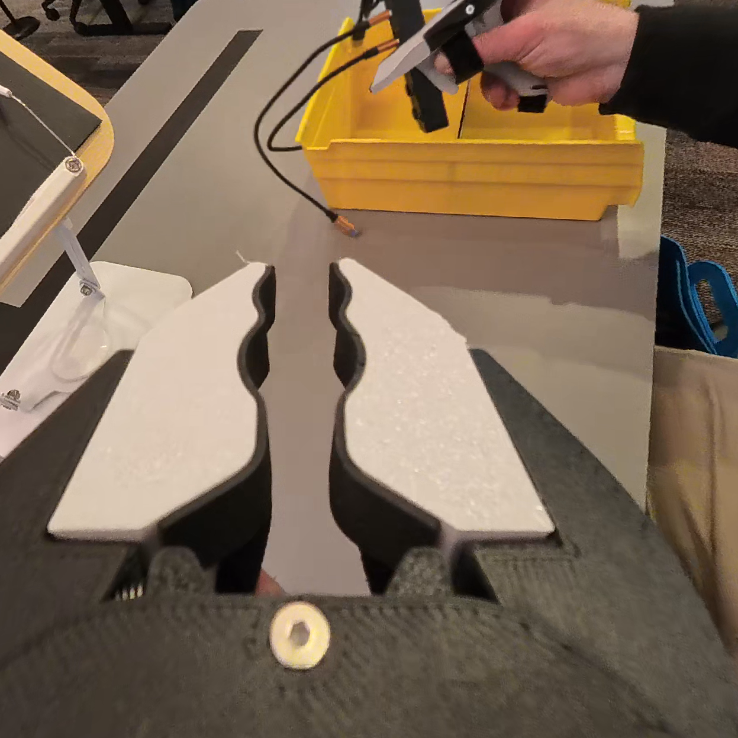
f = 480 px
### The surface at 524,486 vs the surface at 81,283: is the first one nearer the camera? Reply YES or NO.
YES

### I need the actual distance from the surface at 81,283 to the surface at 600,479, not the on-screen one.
Approx. 52.9 centimeters

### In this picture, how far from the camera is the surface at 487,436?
Approx. 8.1 centimeters

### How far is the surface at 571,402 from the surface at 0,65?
Approx. 51.9 centimeters

